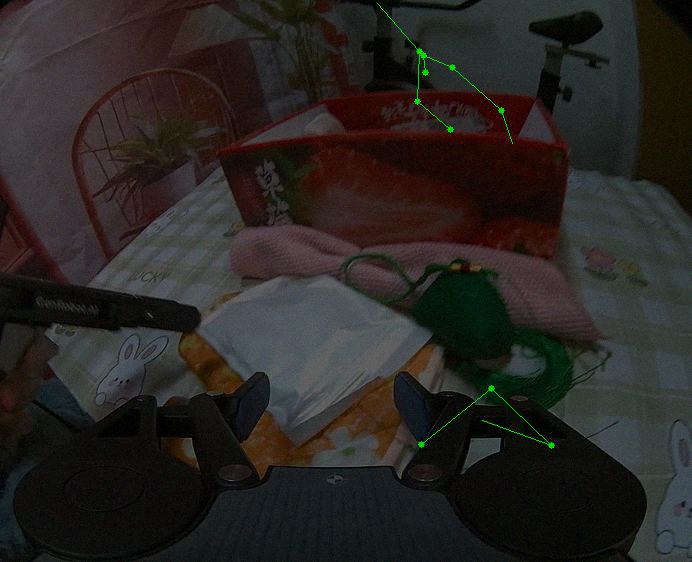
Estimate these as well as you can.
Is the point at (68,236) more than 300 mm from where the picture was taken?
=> Yes.
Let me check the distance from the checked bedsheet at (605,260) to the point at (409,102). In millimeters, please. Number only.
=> 306
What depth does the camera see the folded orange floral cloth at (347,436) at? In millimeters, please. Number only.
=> 176
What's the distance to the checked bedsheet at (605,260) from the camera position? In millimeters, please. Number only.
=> 233
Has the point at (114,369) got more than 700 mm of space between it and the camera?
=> No.
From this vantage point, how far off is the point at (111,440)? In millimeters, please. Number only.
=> 58
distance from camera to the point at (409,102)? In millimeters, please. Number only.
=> 359
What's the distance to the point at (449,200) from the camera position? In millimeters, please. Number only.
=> 210
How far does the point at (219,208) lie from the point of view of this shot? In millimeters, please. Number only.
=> 503
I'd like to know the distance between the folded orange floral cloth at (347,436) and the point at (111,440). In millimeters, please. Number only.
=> 140
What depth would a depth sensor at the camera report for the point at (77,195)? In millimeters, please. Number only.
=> 474
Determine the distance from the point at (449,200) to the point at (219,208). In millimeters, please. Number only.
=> 408
